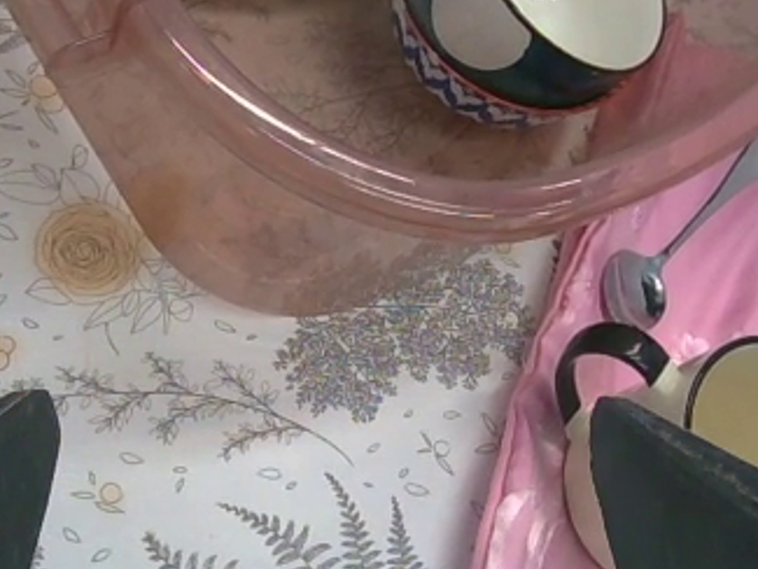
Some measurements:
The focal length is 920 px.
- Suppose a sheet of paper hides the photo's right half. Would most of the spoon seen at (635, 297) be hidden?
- yes
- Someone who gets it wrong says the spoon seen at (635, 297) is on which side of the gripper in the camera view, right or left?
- left
